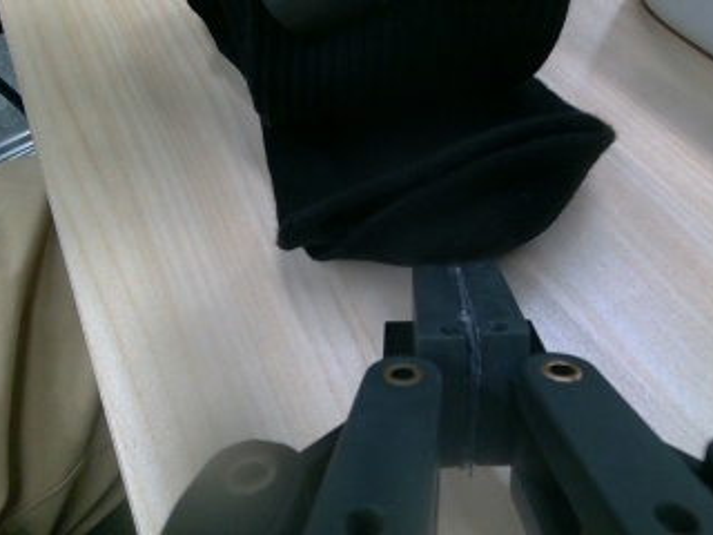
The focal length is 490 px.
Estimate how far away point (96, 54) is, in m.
0.179
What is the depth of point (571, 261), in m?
0.119
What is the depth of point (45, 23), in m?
0.192
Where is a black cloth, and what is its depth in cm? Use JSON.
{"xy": [375, 79], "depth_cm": 10.7}
